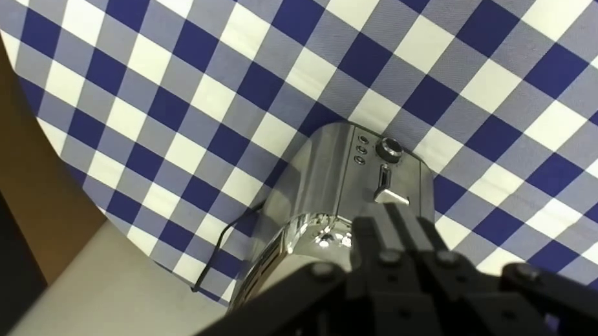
Q1. The spot at pixel (294, 229) or the spot at pixel (358, 135), which one's closer?
Options: the spot at pixel (358, 135) | the spot at pixel (294, 229)
A1. the spot at pixel (294, 229)

Q2. I want to know how far the spot at pixel (458, 198) is from the camera.
Options: 21.7 inches | 14.9 inches
A2. 21.7 inches

Q3. Camera-to-spot at pixel (509, 328) range?
Options: 2.0 inches | 3.7 inches
A3. 3.7 inches

Q4. Need depth of the spot at pixel (514, 16) from the camera.
Options: 17.7 inches | 26.4 inches
A4. 17.7 inches

Q5. Checking: how far is the spot at pixel (282, 241) from my camera right now?
Options: 15.9 inches | 28.1 inches
A5. 15.9 inches

Q6. Camera distance of the spot at pixel (22, 203)?
Options: 78.5 inches | 38.0 inches | 335.6 inches | 162.4 inches
A6. 38.0 inches

